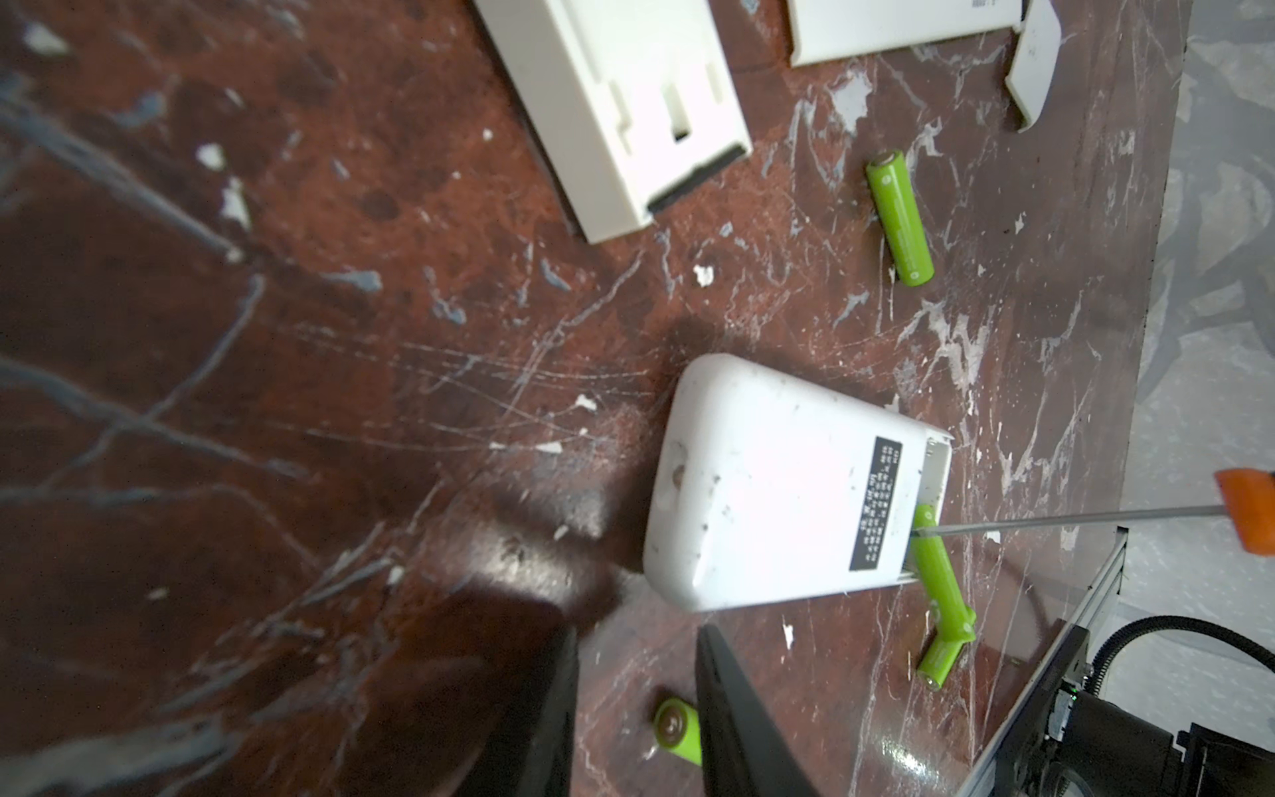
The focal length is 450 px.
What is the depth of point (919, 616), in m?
0.207
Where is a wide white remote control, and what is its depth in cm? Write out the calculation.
Location: (779, 483)
Edges: (753, 605), (827, 389)
Apparent span = sqrt((827 - 753)^2 + (605 - 389)^2) = 228 px
Real span: about 5.2 cm
Depth = focal length * real span / apparent span = 450 * 5.2 / 228 = 10.3 cm
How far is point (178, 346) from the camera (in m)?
0.058
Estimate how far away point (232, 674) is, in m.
0.065
